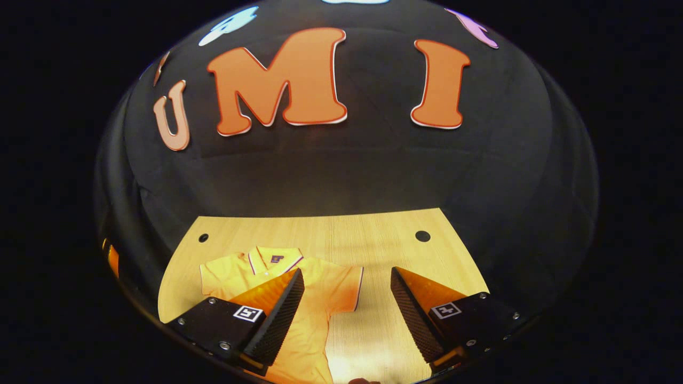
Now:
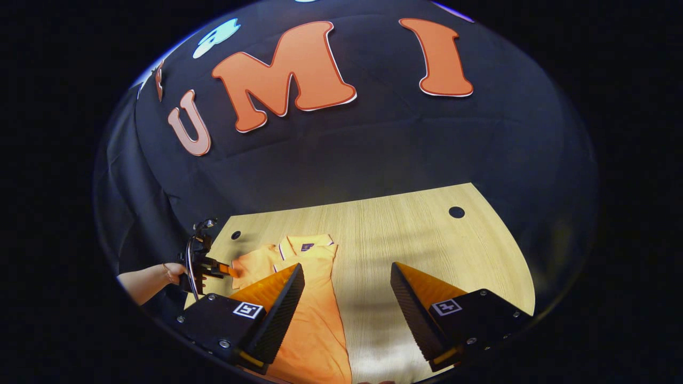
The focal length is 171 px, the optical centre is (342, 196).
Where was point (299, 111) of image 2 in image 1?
[285, 124]
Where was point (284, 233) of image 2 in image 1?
[253, 242]
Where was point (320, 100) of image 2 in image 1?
[309, 115]
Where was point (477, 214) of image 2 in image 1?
[442, 239]
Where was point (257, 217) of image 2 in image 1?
[226, 221]
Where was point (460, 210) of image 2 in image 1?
[426, 234]
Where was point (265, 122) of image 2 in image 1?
[248, 129]
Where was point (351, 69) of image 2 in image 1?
[349, 87]
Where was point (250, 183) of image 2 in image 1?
[223, 187]
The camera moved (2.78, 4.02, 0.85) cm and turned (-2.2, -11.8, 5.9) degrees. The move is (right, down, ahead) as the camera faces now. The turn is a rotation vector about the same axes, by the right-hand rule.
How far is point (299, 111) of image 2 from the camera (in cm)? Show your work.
In image 1: (285, 124)
Lens distortion: too large to triangulate
Depth by eye ≈ 39.3 cm
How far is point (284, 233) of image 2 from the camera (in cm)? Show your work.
In image 1: (253, 242)
Lens distortion: too large to triangulate
Depth by eye ≈ 58.5 cm
